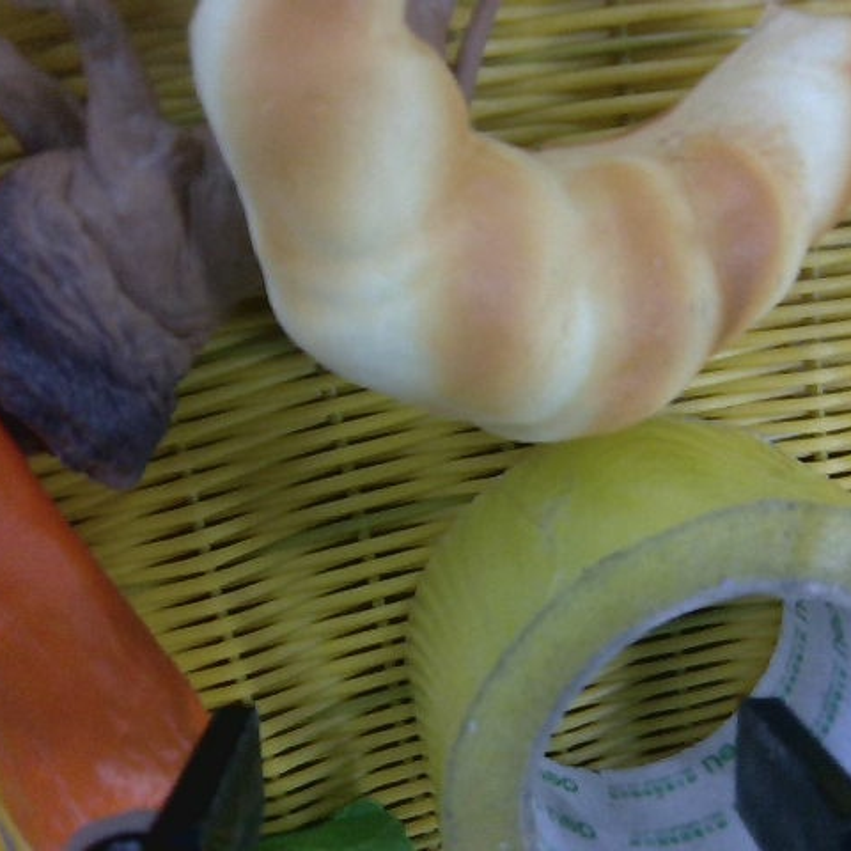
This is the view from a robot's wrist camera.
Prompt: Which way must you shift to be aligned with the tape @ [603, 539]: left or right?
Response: Right, as far as I can tell.

